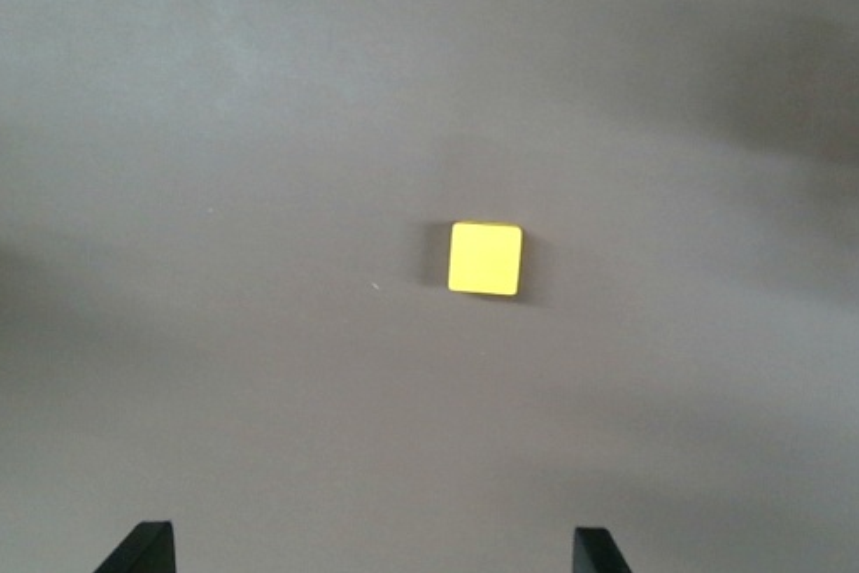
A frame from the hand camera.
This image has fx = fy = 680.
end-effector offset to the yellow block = 5.6 cm to the right, 4.8 cm up and 32.7 cm forward
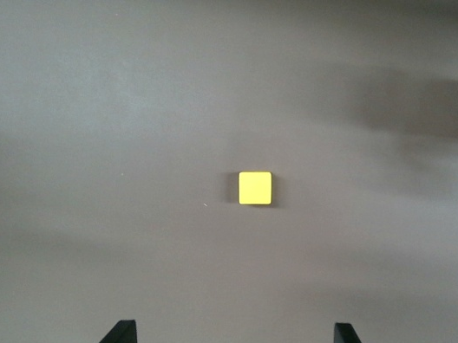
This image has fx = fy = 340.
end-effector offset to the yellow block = 0.6 cm to the right, 5.7 cm up and 35.9 cm forward
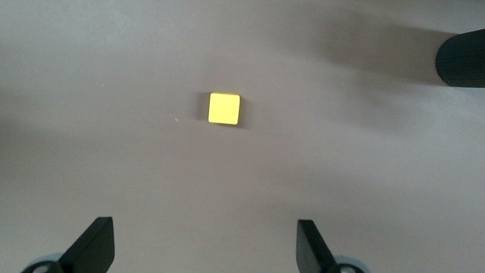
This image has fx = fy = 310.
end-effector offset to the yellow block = 0.6 cm to the right, 3.0 cm up and 36.2 cm forward
